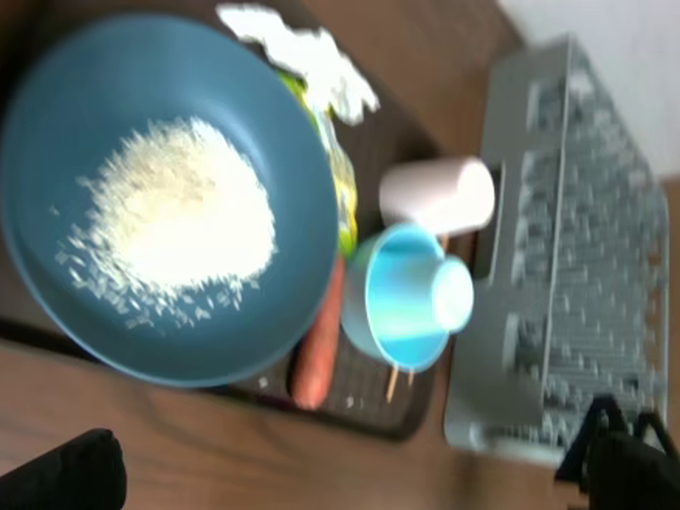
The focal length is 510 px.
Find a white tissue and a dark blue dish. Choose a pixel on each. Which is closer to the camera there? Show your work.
White tissue: at (301, 51), depth ≈ 36.8 cm
Dark blue dish: at (143, 68), depth ≈ 29.5 cm
Depths: 29.5 < 36.8
Answer: dark blue dish
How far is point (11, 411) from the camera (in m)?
0.25
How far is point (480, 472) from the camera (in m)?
0.57
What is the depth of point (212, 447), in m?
0.33
